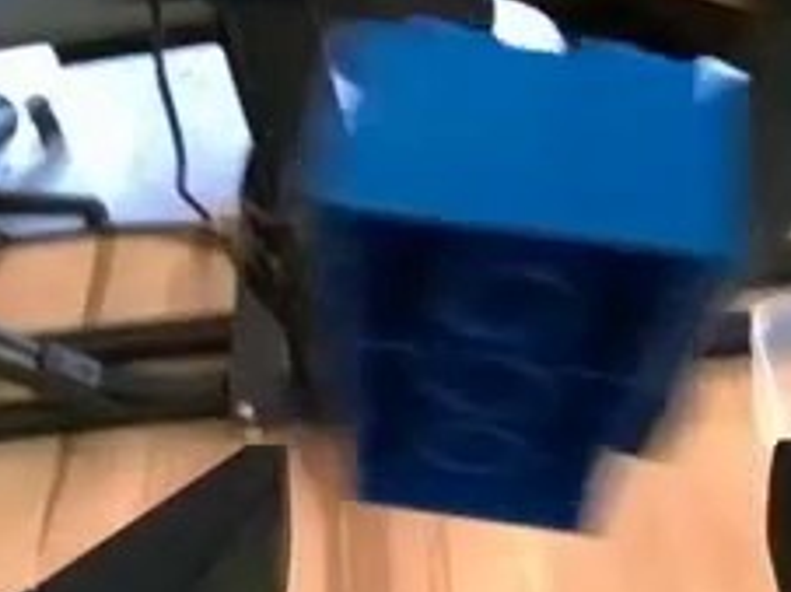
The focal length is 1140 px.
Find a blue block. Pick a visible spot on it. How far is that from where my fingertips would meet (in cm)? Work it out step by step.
Where the fingertips would meet: at (545, 486), depth ≈ 10.9 cm
Blue block: at (526, 173), depth ≈ 9.5 cm
Ahead = object depth - fingertip depth = 9.5 - 10.9 = -1.4 cm
Right of the fingertips ≈ -0.3 cm
Down from the fingertips ≈ -2.8 cm
Total distance = √(ahead² + right² + down²) = √((-1.4)² + (-0.3)² + (-2.8)²) = 3.1 cm
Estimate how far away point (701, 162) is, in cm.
9.4
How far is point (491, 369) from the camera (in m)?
0.110
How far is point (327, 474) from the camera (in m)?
0.667
